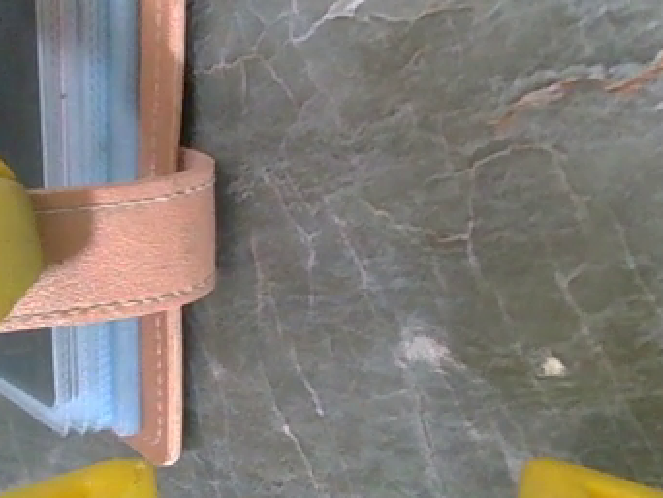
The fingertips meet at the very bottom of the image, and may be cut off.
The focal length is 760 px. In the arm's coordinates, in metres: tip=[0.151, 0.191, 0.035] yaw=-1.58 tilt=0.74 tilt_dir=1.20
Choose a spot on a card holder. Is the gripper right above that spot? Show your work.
Card holder: pixel (157, 24)
Spot straight below the gripper: (439, 427)
Error right in the picture ≈ -0.051 m
Error up in the picture ≈ 0.059 m
Picture right, in the arm's axes = (cos(yaw), sin(yaw)) = (cos(-1.58), sin(-1.58)) = (-0.009, -1.000)
Picture up, in the arm's axes = (-sin(yaw), cos(yaw)) = (1.000, -0.009)
Move = error right × picture right + error up × picture up = -0.051 × (-0.009, -1.000) + 0.059 × (1.000, -0.009) = (0.059, 0.050) m
Goal = tip + move = (0.151, 0.191) + (0.059, 0.050) = (0.210, 0.241) m
Length of the move = √(0.059² + 0.050²) = 0.077 m
Lined up (within 0.02 m)? 0.077 ≥ 0.02, so no
